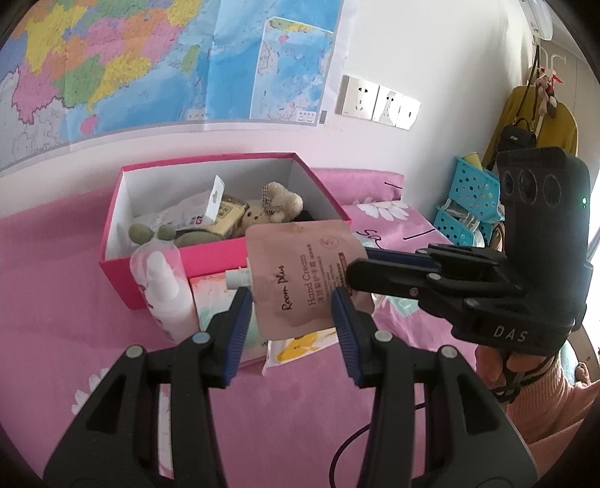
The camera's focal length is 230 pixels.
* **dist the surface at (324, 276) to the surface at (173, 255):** 4.7 inches
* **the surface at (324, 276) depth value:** 5.0 inches
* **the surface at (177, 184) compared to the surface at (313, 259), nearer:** the surface at (313, 259)
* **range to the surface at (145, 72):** 8.6 inches
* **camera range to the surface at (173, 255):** 6.5 inches
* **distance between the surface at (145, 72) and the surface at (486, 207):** 39.6 inches
